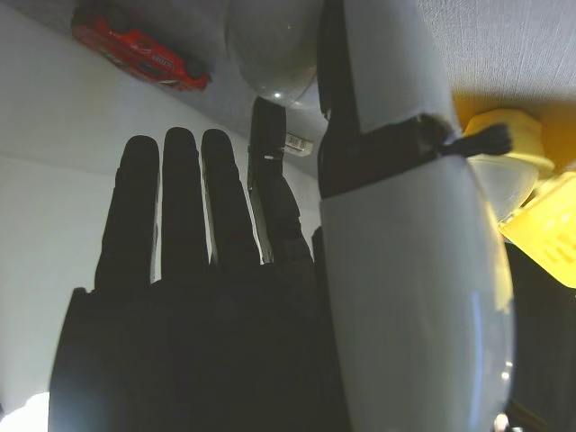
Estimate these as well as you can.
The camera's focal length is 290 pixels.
**What is the depth value of the spot at (40, 97)?**
20.2 cm

**What is the depth value of the spot at (6, 238)?**
20.1 cm

**What is the depth value of the spot at (552, 76)?**
10.8 cm

**What is the depth value of the spot at (533, 84)?**
11.7 cm

**What is the depth value of the spot at (490, 44)?**
10.5 cm

